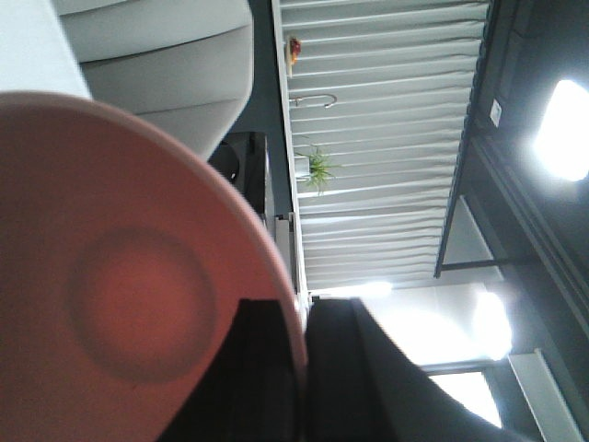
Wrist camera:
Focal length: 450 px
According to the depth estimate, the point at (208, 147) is 41.3 inches from the camera.
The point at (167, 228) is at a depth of 6.0 inches.
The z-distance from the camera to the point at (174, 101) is 40.1 inches.
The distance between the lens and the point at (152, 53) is 38.3 inches.
